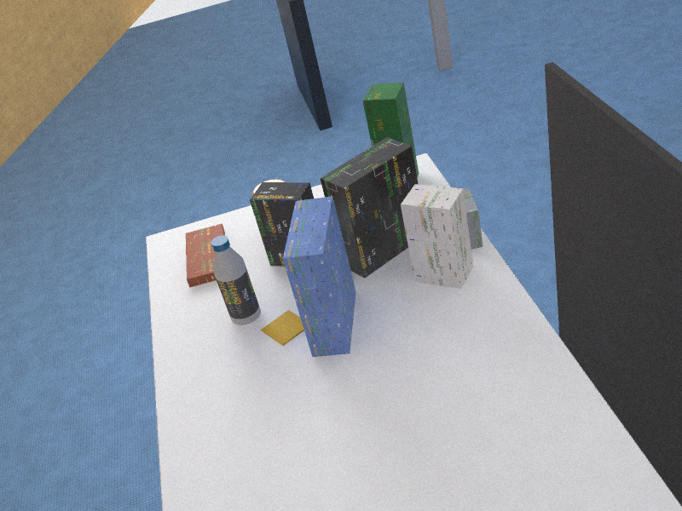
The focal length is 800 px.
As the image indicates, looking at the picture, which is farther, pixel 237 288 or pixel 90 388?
pixel 90 388

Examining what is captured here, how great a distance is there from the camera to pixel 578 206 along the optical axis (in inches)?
72.26

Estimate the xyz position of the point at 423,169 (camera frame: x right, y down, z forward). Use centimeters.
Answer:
(18.0, -18.8, 176.4)

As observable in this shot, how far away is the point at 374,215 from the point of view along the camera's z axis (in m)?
1.453

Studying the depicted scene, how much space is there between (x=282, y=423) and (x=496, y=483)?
13.58 inches

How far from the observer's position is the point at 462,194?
1.361m

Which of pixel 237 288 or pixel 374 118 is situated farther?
pixel 374 118

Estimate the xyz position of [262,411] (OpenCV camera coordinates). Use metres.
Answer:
(-0.125, 0.248, 1.275)

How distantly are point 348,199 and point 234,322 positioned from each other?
307 mm

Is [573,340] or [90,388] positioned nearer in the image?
[573,340]

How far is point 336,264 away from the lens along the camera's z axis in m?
1.312

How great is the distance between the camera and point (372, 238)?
1472 millimetres

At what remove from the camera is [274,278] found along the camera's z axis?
1.552 meters

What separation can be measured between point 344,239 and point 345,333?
8.58 inches

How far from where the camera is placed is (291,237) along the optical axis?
50.11 inches

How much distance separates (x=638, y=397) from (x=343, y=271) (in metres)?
0.860

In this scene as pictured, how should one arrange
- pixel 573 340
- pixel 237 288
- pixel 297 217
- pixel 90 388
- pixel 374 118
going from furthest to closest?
pixel 90 388 > pixel 573 340 > pixel 374 118 > pixel 237 288 > pixel 297 217

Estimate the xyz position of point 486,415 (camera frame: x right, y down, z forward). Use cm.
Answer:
(21.3, 23.4, 117.9)

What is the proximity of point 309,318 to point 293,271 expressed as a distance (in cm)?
9.8

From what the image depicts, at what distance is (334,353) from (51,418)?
5.350 ft

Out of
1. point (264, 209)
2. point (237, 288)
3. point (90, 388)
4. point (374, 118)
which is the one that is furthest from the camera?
point (90, 388)

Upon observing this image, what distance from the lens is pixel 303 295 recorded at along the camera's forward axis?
4.170 feet

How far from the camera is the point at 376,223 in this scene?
146.4 centimetres
